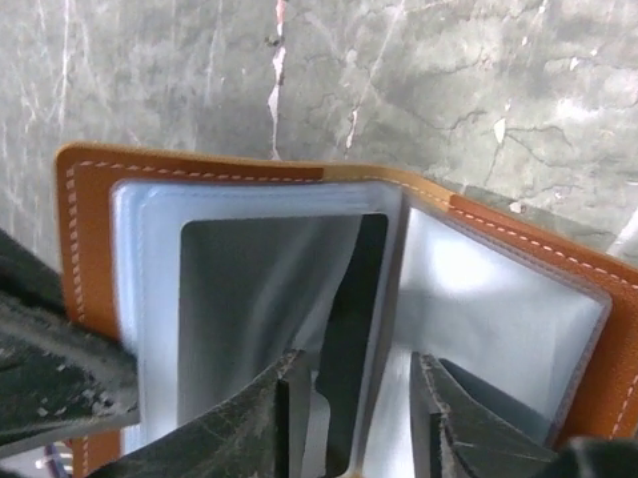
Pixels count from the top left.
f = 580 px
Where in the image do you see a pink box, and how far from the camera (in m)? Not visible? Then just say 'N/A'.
N/A
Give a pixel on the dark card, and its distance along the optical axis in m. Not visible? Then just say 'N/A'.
[342, 328], 0.153 meters
